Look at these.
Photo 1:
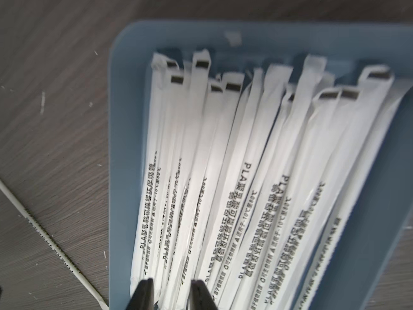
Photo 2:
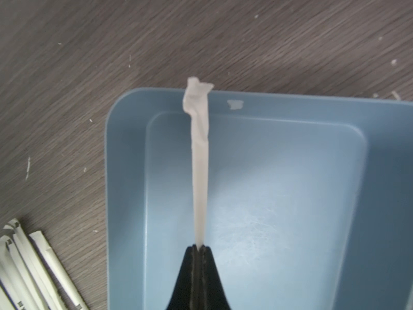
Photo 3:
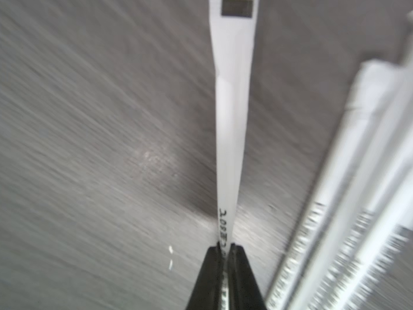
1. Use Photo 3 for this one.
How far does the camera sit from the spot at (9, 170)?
104 mm
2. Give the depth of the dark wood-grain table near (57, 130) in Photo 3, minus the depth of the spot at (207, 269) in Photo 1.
-101 mm
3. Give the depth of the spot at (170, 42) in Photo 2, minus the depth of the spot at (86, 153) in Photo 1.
-83 mm
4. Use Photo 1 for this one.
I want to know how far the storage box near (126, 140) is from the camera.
161 mm
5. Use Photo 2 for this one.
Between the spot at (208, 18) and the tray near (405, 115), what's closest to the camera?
the tray near (405, 115)
